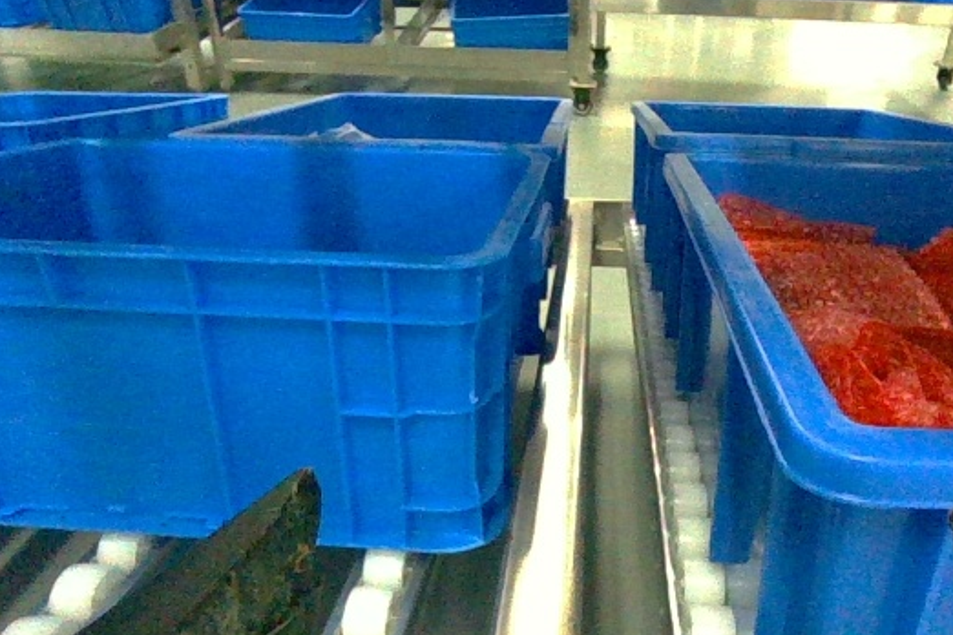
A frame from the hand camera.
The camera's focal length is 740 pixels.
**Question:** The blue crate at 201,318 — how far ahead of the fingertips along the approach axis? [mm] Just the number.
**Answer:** 212

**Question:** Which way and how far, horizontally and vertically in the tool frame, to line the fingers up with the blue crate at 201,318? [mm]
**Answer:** 173 to the left, 93 down

